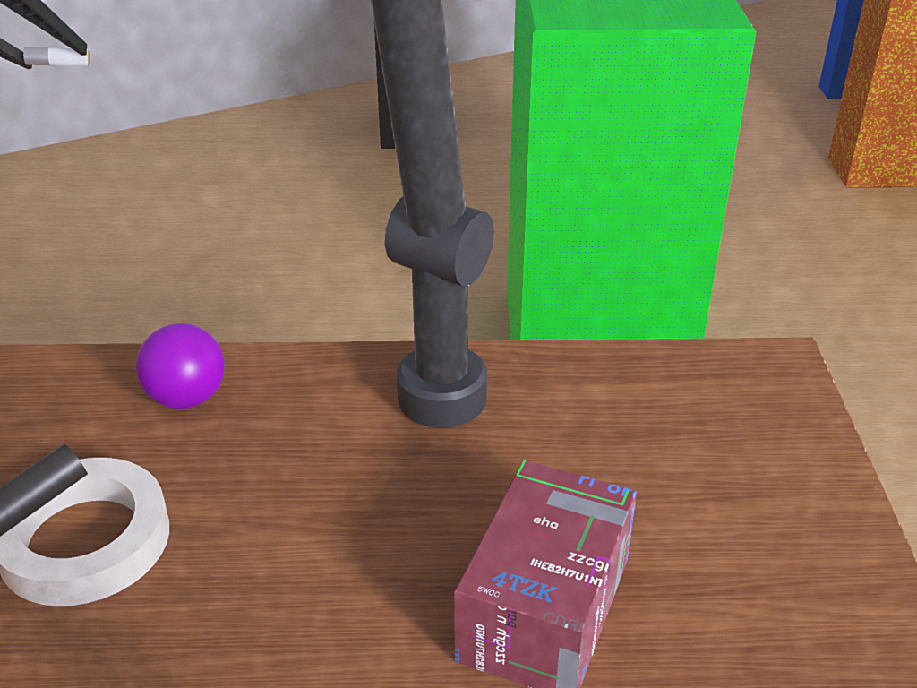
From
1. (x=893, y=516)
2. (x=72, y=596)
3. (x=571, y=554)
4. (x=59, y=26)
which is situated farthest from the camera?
(x=59, y=26)

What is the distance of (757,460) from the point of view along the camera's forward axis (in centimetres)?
79.7

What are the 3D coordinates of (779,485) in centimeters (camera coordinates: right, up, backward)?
(23.3, -10.3, -77.5)

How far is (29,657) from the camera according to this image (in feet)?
2.159

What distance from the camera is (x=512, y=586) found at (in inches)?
24.28

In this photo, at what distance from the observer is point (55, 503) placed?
75.1cm

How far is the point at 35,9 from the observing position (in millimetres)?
797

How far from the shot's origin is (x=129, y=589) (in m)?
0.700

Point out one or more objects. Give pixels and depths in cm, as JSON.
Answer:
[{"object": "box", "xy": [544, 578], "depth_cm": 62.1}, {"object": "ball", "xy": [180, 365], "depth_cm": 80.3}]

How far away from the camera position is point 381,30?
62.9 centimetres

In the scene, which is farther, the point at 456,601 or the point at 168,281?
the point at 168,281

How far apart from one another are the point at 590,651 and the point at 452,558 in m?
0.120

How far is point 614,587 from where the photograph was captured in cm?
68.6

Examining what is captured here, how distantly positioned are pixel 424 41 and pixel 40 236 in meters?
2.184

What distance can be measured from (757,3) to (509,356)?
3356 millimetres

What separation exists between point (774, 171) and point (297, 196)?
4.110 feet

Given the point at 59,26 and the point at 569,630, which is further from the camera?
the point at 59,26

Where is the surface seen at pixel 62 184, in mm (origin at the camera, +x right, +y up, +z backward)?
(-1031, 414, -2780)
